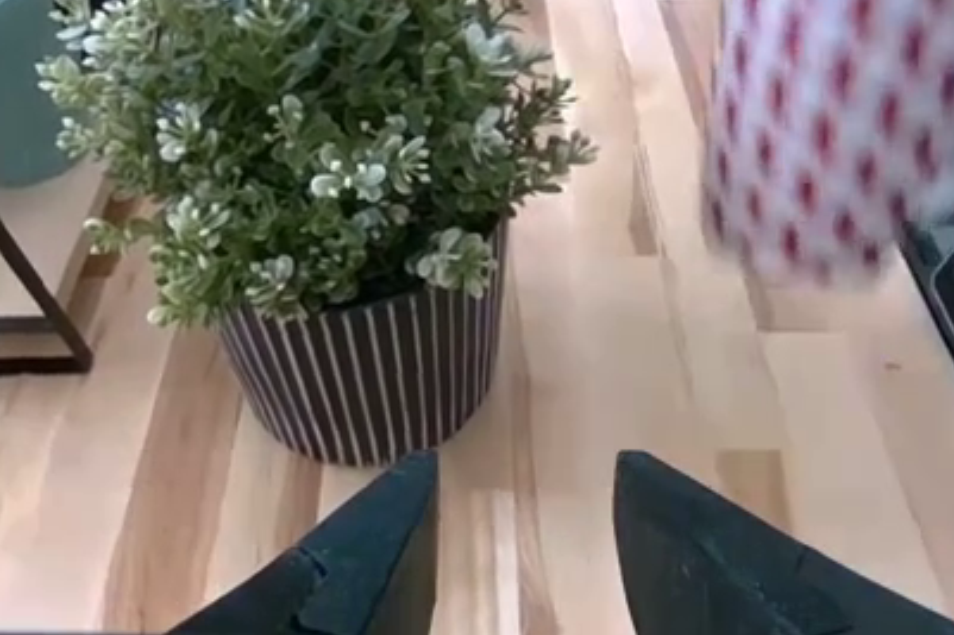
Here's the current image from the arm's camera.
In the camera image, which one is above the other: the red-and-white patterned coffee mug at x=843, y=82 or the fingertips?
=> The red-and-white patterned coffee mug at x=843, y=82.
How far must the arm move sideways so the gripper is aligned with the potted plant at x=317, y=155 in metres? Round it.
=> Left 0.05 meters.
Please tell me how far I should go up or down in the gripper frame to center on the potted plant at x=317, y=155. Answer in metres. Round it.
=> Up 0.03 meters.
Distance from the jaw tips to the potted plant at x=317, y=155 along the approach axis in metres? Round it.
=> About 0.13 meters.
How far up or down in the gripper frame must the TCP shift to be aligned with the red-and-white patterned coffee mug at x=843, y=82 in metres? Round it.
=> Up 0.05 meters.
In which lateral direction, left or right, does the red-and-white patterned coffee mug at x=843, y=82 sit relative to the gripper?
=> Right.
